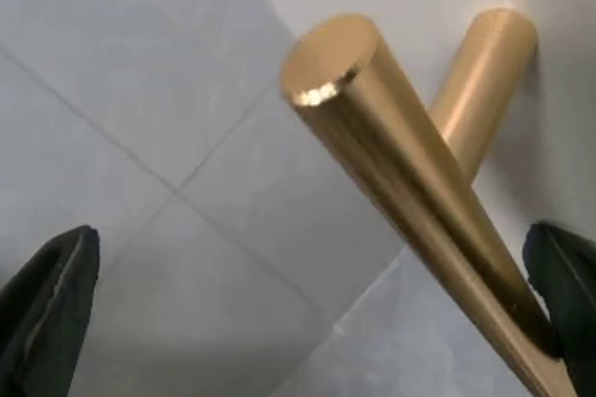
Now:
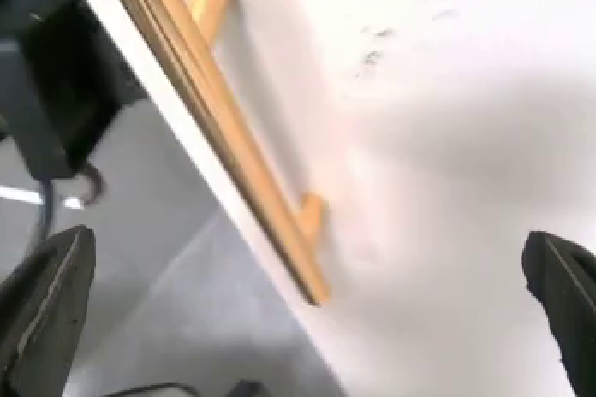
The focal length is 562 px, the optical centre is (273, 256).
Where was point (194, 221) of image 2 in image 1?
[376, 270]
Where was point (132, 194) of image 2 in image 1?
[309, 247]
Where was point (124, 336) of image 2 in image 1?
[295, 384]
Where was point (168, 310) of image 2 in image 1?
[343, 362]
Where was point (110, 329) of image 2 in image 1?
[281, 378]
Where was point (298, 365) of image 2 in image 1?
out of view
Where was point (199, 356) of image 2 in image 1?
out of view
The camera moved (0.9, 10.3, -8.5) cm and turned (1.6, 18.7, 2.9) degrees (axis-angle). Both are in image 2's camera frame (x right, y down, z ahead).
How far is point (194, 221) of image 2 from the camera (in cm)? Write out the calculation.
In image 1: (376, 270)
Lens distortion: small
Without the rotation = (376, 270) rotated by (-1.6, -18.7, -2.9) degrees = (192, 285)
Shift in y = 285 − 221 = 64 px
Pixels from centre = 285 − 256 = 29 px
Depth = (focal length × move down − pixels from centre × move ahead) ÷ shift = (562 × 10.3 − 29 × (-8.5)) ÷ 64 = (5788.6 − (-246.5)) ÷ 64 = 6035.1 ÷ 64 = 94.3 cm
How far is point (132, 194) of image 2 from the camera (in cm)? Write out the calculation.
In image 1: (309, 247)
Lens distortion: small
Without the rotation = (309, 247) rotated by (-1.6, -18.7, -2.9) degrees = (122, 266)
Shift in y = 266 − 194 = 72 px
Pixels from centre = 266 − 256 = 10 px
Depth = (focal length × move down − pixels from centre × move ahead) ÷ shift = (562 × 10.3 − 10 × (-8.5)) ÷ 72 = (5788.6 − (-85)) ÷ 72 = 5873.6 ÷ 72 = 81.6 cm
